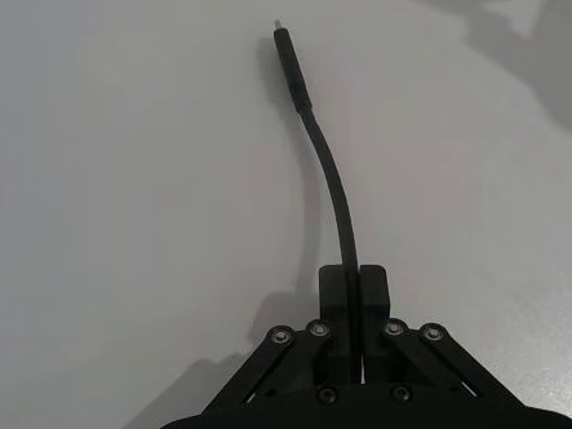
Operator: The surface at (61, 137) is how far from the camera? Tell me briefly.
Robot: It's 201mm away.
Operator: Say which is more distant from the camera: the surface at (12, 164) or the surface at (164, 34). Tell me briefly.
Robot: My answer is the surface at (164, 34).
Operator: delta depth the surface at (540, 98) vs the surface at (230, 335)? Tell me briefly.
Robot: Depth difference is 50mm.
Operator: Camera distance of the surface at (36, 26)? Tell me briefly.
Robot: 226mm or so.
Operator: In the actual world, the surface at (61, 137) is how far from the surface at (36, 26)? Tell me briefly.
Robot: I'd say 58mm.
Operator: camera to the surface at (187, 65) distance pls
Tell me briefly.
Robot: Looks like 219mm.
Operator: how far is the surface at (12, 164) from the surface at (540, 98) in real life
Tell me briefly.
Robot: Somewhere around 214mm.
